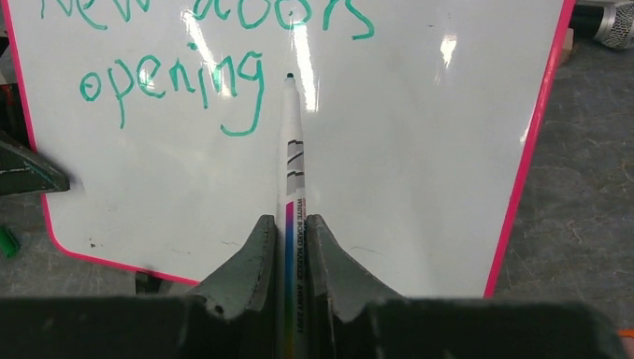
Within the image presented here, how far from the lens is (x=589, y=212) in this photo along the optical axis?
1.313 feet

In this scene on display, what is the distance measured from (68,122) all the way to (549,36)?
377 millimetres

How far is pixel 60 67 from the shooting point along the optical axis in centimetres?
32.9

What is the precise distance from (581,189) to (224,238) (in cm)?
35.0

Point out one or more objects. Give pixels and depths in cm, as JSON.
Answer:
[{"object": "microphone", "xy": [618, 24], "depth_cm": 44.1}, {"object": "whiteboard marker", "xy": [290, 165], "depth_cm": 14.4}]

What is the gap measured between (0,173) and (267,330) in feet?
1.256

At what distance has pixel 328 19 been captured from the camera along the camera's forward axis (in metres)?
0.272

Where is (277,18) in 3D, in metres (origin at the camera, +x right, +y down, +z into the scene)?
(-0.028, -0.112, 0.278)

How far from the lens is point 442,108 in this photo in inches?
10.88

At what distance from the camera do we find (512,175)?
0.281 metres

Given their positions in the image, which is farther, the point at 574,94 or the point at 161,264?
the point at 574,94

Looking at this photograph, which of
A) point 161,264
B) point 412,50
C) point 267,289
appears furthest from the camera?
point 161,264

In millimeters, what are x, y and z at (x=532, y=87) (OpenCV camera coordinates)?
(136, -58, 260)

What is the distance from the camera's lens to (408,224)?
12.23 inches

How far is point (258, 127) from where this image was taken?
12.17 inches

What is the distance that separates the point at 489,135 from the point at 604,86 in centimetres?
27.8

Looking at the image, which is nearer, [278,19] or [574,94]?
[278,19]

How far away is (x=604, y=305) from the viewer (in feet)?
1.201
